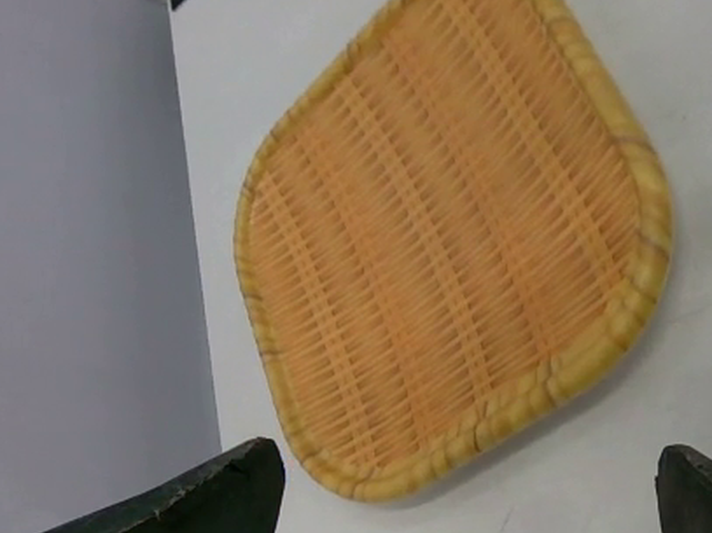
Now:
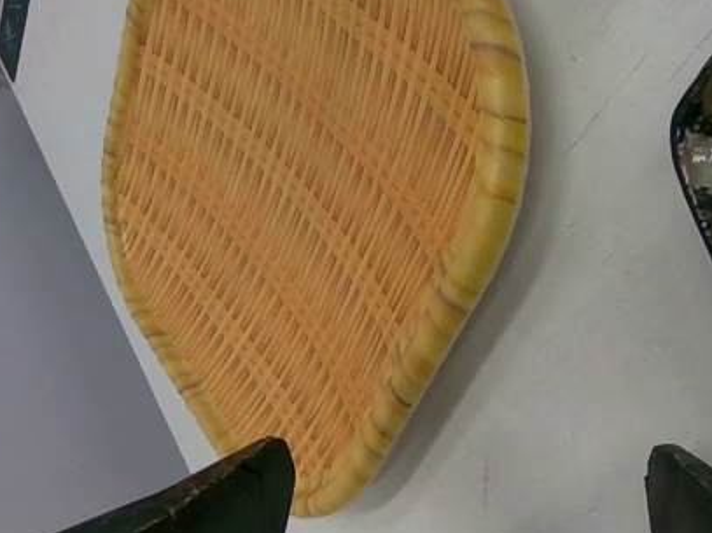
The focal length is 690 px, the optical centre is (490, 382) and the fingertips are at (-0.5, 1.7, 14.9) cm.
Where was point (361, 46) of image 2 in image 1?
[541, 176]
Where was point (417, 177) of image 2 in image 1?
[549, 290]
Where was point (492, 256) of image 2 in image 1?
[592, 378]
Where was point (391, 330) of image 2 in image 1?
[483, 389]
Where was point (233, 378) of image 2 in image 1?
[313, 361]
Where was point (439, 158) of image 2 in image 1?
[575, 288]
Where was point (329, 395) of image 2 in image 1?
[401, 411]
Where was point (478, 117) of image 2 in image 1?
[620, 280]
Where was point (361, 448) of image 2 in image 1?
[426, 465]
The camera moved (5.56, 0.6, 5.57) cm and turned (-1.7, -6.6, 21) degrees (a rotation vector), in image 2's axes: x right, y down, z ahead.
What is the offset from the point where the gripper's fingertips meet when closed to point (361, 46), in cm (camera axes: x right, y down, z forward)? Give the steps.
In image 1: (541, 176)
Lens distortion: small
With the camera's turn undone = (541, 176) rotated by (1.7, 6.6, -21) degrees = (538, 133)
Parallax in x = 538 - 361 = 177 px
Pixels from centre = 538 - 490 = 48 px
Depth = (focal length × move right - pixels from centre × move ahead) / parallax = (690 × 5.56 - 48 × 5.57) / 177 = (3836.4 - 267.36) / 177 = 3569.04 / 177 = 20.2 cm
Right of the camera ≈ -3.8 cm
Down from the camera ≈ -10.0 cm
Offset = (right, down, depth) - fingertips = (-3.8, -10.0, 20.2) - (-0.5, 1.7, 14.9) = (-3.3, -11.7, 5.3) cm
Between the fingers? no
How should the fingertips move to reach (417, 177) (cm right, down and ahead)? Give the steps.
In image 1: (549, 290)
Lens distortion: small
With the camera's turn undone = (549, 290) rotated by (1.7, 6.6, -21) degrees = (587, 238)
Parallax in x = 587 - 417 = 170 px
Pixels from centre = 587 - 490 = 97 px
Depth = (focal length × move right - pixels from centre × move ahead) / parallax = (690 × 5.56 - 97 × 5.57) / 170 = (3836.4 - 540.29) / 170 = 3296.11 / 170 = 19.4 cm
Right of the camera = (x - centre x) × depth / focal length = (417 - 490) × 19.4 / 690 = -2.1 cm
Down from the camera = (y - centre y) × depth / focal length = (177 - 382) × 19.4 / 690 = -5.8 cm
Offset = (right, down, depth) - fingertips = (-2.1, -5.8, 19.4) - (-0.5, 1.7, 14.9) = (-1.6, -7.5, 4.5) cm
Between the fingers? no
